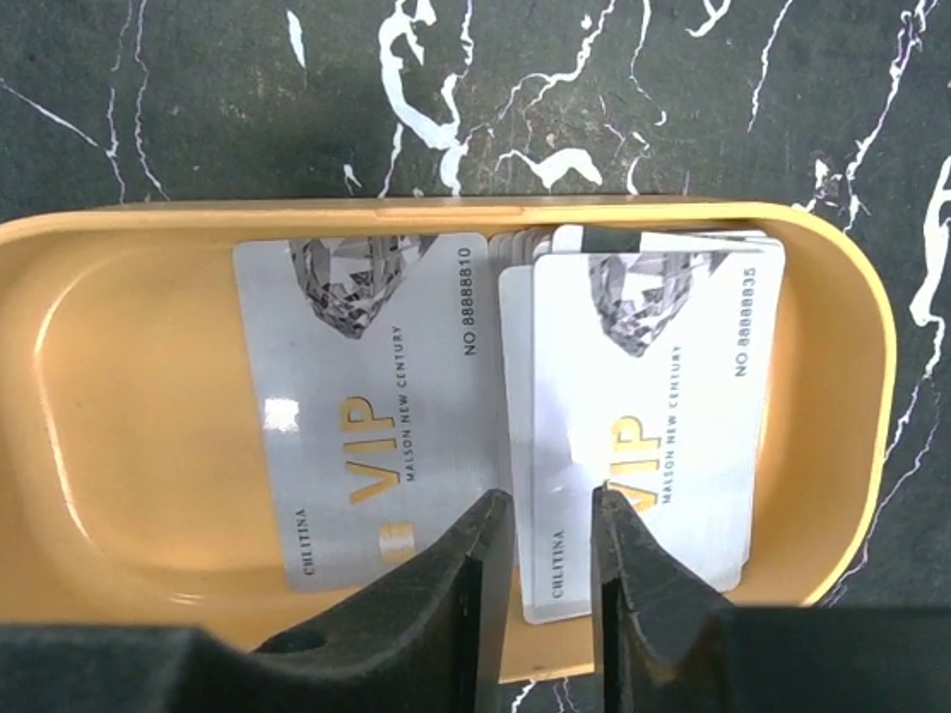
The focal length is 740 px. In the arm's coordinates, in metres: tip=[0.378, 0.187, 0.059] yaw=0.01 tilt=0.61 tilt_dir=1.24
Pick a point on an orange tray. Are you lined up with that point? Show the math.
Orange tray: pixel (64, 443)
Spot straight below the gripper: (533, 476)
Error right in the image ≈ -0.098 m
Error up in the image ≈ 0.009 m
Image right, in the arm's axes = (cos(yaw), sin(yaw)) = (cos(0.01), sin(0.01)) = (1.000, 0.010)
Image up, in the arm's axes = (-sin(yaw), cos(yaw)) = (-0.010, 1.000)
Move = error right · image right + error up · image up = -0.098 · (1.000, 0.010) + 0.009 · (-0.010, 1.000) = (-0.098, 0.008) m
Target = tip + move = (0.378, 0.187) + (-0.098, 0.008) = (0.280, 0.195) m
Distance to move = √((-0.098)² + 0.008²) = 0.098 m
Lined up (within 0.02 m)? 0.098 ≥ 0.02, so no
